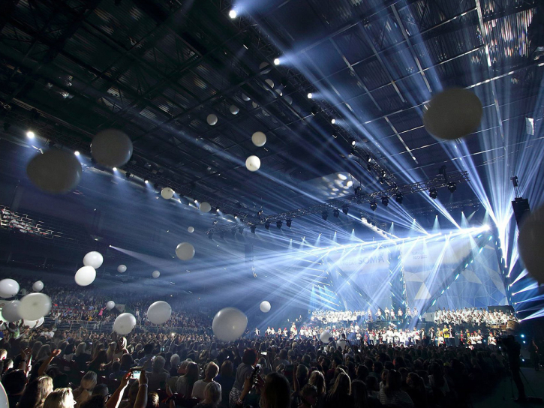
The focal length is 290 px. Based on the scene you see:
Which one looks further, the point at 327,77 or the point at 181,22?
the point at 327,77

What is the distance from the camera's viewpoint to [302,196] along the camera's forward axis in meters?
15.1

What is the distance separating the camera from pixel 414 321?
17583 mm

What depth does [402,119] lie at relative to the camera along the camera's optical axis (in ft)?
31.8

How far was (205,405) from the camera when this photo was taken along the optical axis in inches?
104

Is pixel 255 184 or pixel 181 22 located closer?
pixel 181 22

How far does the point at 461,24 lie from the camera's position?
6.50 meters

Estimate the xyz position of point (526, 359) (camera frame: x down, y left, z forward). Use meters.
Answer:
(5.76, -9.42, 10.67)

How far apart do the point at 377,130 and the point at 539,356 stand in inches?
372

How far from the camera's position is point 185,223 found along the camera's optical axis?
67.4 feet

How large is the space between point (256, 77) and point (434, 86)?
511 cm

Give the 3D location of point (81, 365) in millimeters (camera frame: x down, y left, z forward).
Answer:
(3290, 3871, 6147)

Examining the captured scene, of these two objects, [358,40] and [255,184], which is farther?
[255,184]

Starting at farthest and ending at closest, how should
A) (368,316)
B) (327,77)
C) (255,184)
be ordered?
(368,316)
(255,184)
(327,77)

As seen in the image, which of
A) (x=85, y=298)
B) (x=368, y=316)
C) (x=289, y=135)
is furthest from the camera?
(x=368, y=316)

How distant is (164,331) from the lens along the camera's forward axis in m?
16.1

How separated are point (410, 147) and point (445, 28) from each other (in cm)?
505

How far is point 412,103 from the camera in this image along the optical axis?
8826 millimetres

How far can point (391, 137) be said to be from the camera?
10518mm

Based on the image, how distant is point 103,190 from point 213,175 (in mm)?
8370

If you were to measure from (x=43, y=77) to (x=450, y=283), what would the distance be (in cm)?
2173

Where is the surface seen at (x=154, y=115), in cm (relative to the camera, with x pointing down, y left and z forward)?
(-293, 384, 980)

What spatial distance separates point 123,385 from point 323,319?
71.3 feet
